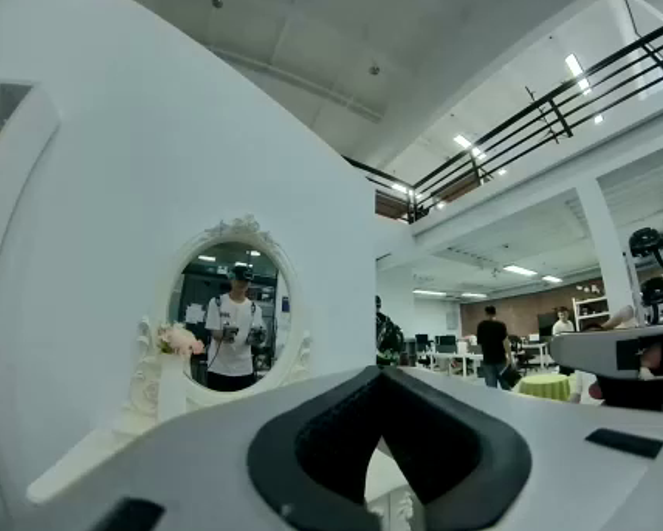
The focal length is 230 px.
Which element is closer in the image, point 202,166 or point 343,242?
point 202,166

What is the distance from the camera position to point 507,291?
5.338 m

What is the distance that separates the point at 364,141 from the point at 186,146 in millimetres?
5013

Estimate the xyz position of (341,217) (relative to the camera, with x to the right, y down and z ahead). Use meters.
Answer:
(0.046, -0.238, 1.142)

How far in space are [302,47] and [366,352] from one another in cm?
478.4

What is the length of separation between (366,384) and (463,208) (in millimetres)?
3080

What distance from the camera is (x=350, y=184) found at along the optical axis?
1228mm

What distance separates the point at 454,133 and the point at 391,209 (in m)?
2.536

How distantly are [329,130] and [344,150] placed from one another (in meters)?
0.651

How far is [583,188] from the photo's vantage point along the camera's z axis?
128.2cm

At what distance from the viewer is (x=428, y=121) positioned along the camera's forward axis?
11.781 ft

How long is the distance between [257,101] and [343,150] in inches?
187.41

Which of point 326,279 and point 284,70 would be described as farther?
point 284,70

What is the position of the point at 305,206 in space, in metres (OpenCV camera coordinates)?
(-0.121, -0.268, 1.059)

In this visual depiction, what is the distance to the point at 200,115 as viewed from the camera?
0.928 meters

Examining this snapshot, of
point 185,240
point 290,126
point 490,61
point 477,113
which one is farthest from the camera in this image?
point 477,113

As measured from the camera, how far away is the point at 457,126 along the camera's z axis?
3.863m

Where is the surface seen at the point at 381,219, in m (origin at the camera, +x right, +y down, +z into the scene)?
(0.739, -0.696, 3.372)

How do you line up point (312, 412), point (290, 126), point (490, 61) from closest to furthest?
point (312, 412) < point (290, 126) < point (490, 61)

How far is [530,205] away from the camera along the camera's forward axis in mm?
1813

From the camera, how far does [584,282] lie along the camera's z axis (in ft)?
13.093

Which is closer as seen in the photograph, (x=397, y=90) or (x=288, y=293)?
(x=288, y=293)

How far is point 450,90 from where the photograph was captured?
9.915 feet
